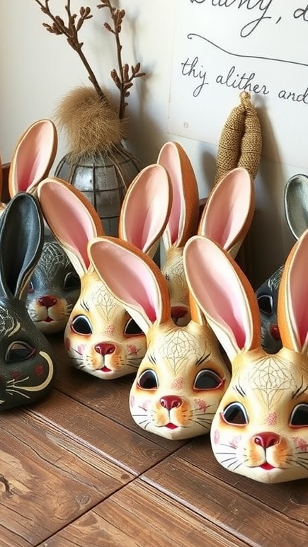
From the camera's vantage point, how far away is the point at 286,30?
0.76m

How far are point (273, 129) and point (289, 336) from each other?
32 centimetres

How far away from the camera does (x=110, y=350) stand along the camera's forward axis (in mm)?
706

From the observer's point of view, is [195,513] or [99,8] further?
[99,8]

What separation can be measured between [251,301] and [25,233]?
10.2 inches

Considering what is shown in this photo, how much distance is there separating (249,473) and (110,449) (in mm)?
149

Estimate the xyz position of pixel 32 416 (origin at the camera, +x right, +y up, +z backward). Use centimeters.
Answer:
(-13, -15, -70)

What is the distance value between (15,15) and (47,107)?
15 cm

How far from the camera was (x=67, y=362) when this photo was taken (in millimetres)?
785

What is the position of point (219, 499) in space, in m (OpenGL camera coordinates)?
(0.06, -0.20, -0.58)

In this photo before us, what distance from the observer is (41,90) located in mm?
1087

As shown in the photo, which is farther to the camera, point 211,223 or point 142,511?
point 211,223

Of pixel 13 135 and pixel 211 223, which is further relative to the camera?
pixel 13 135

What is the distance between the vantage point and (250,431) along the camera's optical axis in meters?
0.56

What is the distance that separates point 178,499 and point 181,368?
12cm

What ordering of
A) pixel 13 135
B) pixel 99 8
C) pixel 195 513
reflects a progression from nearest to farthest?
1. pixel 195 513
2. pixel 99 8
3. pixel 13 135

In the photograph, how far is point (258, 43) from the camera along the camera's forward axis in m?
0.79

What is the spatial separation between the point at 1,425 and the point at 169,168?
1.16 feet

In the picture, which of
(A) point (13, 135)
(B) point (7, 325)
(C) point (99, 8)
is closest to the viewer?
(B) point (7, 325)

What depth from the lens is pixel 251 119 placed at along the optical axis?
80 cm

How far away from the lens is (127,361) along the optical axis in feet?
2.33

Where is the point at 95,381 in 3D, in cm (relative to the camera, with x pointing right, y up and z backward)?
(-7, -12, -75)

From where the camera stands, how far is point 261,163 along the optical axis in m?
0.84
